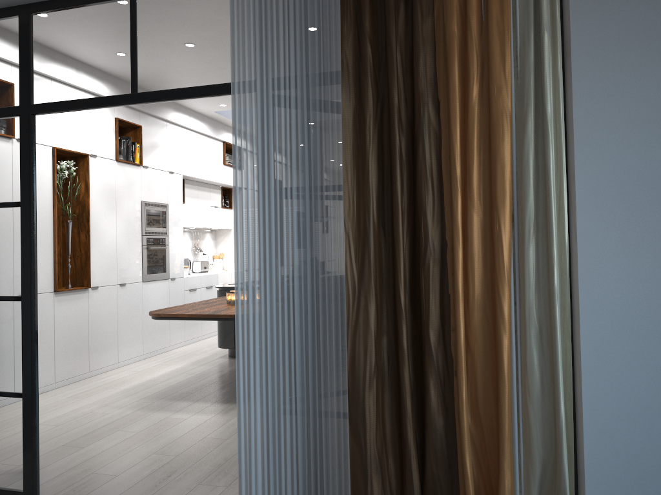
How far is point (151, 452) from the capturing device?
3.80 metres

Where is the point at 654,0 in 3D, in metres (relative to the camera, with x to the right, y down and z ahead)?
(1.18, -0.84, 2.07)

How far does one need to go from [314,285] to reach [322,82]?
0.84 metres

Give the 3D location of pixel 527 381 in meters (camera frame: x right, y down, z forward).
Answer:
(0.72, 0.54, 2.09)

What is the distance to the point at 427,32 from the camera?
2.21 m

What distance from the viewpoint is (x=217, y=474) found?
3.41m

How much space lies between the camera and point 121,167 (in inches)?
264

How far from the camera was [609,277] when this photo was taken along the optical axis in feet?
6.90

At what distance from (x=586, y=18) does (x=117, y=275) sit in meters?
5.76

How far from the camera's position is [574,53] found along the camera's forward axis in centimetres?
215

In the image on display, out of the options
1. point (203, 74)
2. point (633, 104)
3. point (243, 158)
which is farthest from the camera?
point (203, 74)

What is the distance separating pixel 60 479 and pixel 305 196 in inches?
94.9

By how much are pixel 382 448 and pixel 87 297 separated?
4.84 m

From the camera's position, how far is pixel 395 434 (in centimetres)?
217

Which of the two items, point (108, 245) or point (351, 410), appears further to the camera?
point (108, 245)

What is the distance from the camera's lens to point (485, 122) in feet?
7.09

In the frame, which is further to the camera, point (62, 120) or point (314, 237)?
point (62, 120)

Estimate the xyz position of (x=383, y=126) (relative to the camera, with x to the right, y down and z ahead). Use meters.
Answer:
(0.21, -0.41, 2.23)

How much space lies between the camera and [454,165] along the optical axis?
2127mm

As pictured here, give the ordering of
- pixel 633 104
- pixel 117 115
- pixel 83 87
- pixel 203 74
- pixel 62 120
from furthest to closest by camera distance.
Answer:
pixel 117 115, pixel 62 120, pixel 83 87, pixel 203 74, pixel 633 104

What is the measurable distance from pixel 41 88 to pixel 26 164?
42 cm

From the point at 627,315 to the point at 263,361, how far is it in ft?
4.68
